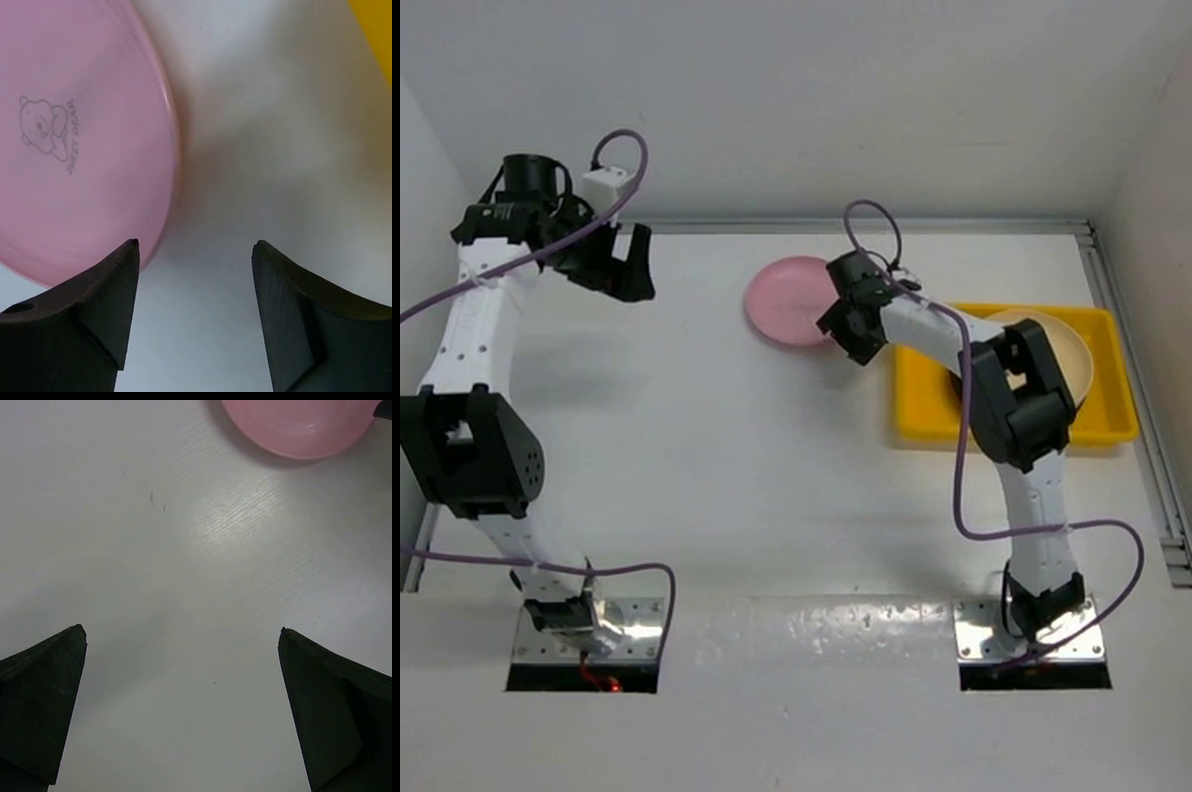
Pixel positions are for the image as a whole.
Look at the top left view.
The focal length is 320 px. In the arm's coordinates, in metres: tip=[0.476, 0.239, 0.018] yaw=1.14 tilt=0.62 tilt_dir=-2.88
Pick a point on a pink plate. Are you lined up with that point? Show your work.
Pink plate: at (50, 139)
Spot straight below the gripper: (217, 222)
Gap right in the image ~ -0.103 m
Gap up in the image ~ 0.038 m
Image right, in the arm's axes = (cos(yaw), sin(yaw)) = (cos(1.14), sin(1.14)) = (0.418, 0.909)
Image up, in the arm's axes = (-sin(yaw), cos(yaw)) = (-0.909, 0.418)
Move = gap right * image right + gap up * image up = -0.103 * (0.418, 0.909) + 0.038 * (-0.909, 0.418) = (-0.078, -0.078) m
Target = tip + move = (0.476, 0.239) + (-0.078, -0.078) = (0.398, 0.161) m
Length of the move = sqrt((-0.078)**2 + (-0.078)**2) = 0.110 m
Lined up (within 0.02 m)? 0.110 >= 0.02, so no
